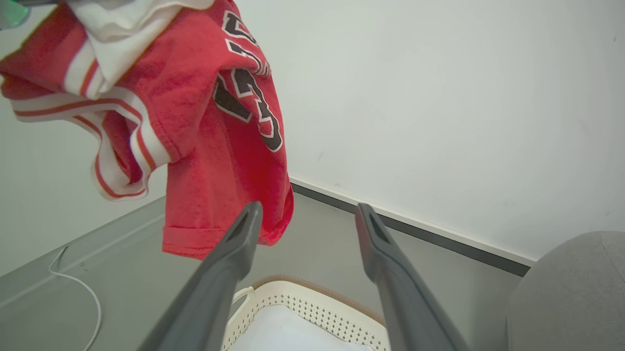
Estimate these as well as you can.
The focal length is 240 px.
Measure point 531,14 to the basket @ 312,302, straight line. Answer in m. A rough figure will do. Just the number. 0.73
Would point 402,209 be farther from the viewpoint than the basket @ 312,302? yes
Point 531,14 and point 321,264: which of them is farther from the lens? point 321,264
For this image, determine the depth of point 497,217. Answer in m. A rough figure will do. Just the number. 0.65
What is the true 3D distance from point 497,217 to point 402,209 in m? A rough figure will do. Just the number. 0.26
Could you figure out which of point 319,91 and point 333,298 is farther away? point 319,91
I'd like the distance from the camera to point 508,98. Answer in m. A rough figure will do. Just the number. 0.52
